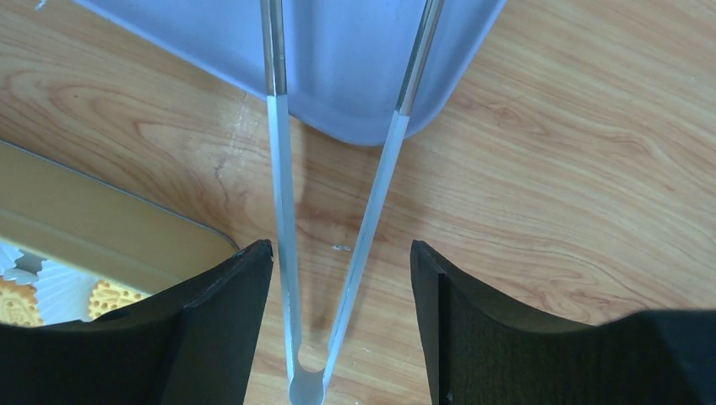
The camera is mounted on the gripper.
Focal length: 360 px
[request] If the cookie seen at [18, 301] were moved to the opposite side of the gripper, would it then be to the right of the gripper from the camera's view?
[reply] yes
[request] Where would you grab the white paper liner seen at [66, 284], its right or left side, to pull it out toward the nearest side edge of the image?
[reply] left
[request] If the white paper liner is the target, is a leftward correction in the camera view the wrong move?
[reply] no
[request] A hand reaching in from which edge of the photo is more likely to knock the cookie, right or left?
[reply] left
